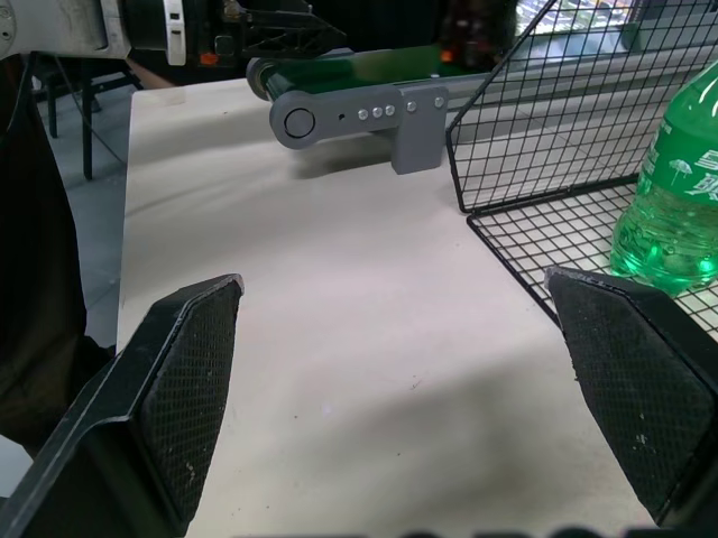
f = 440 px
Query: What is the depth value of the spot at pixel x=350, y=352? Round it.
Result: 23 cm
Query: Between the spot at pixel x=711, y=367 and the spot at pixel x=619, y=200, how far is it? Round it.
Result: 32 cm
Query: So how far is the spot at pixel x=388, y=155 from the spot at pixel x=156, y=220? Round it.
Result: 19 cm
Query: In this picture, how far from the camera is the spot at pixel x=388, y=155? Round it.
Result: 38 cm
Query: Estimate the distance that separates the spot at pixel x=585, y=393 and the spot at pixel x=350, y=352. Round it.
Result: 15 cm
